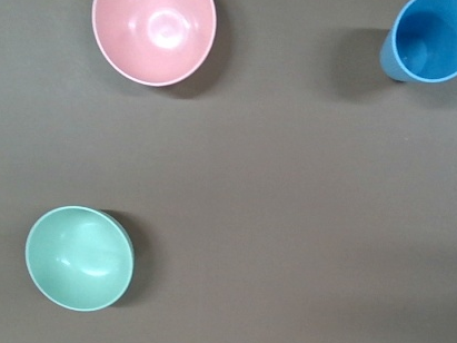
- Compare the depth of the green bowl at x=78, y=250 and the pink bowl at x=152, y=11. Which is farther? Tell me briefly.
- The green bowl is the farther one.
